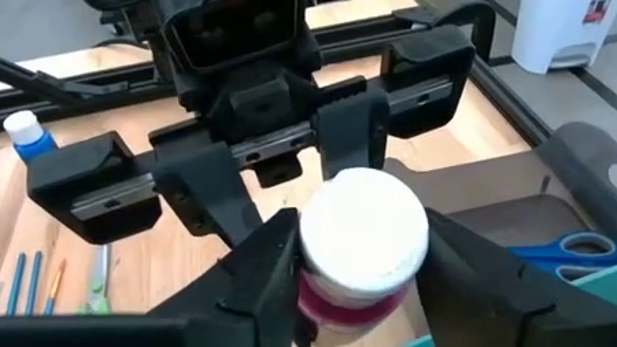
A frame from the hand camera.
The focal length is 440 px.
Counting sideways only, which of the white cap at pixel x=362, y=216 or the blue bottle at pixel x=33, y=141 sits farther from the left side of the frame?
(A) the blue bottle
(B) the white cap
(B)
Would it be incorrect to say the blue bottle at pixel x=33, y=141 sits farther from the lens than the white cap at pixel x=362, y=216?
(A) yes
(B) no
(B)
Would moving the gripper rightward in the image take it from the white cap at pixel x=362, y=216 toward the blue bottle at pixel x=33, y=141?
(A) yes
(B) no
(B)
